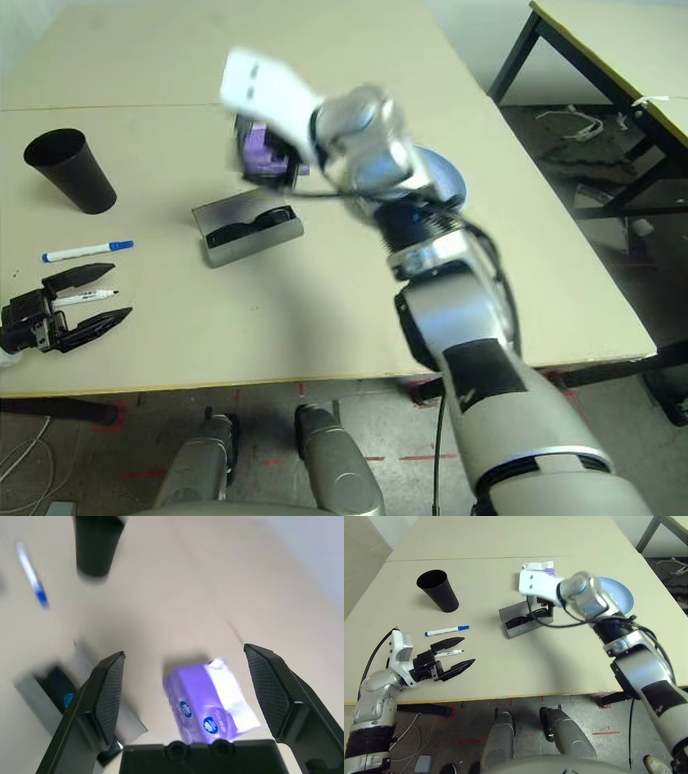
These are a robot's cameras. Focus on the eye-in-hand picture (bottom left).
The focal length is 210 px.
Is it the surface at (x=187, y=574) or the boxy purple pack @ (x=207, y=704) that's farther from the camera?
the surface at (x=187, y=574)

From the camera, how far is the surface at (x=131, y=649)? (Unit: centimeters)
36.3 cm

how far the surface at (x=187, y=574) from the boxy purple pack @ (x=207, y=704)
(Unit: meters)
0.334 m

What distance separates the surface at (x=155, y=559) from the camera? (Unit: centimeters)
49.3 cm

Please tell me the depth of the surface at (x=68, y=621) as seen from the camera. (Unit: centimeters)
34.3 cm

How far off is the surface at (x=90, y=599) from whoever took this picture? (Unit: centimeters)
37.9 cm

